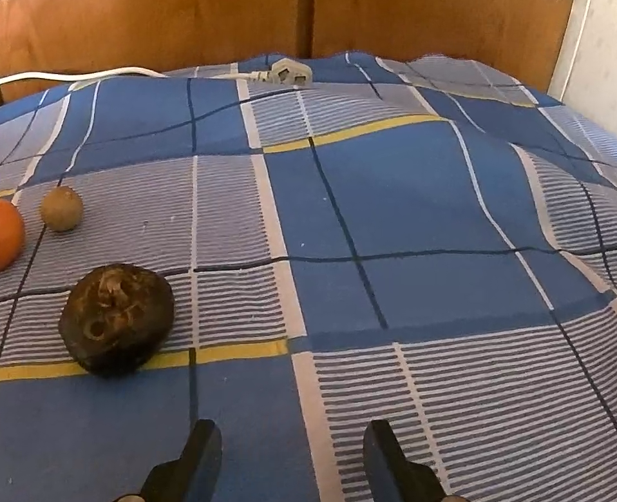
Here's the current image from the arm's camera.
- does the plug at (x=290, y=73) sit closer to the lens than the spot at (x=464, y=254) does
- no
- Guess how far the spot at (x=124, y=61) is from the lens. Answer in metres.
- approximately 0.387 metres
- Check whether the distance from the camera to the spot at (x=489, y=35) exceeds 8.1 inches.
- yes
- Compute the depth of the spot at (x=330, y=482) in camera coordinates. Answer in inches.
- approximately 4.2 inches
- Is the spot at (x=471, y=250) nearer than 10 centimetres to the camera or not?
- no
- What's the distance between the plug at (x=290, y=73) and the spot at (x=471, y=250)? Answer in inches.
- approximately 8.8 inches
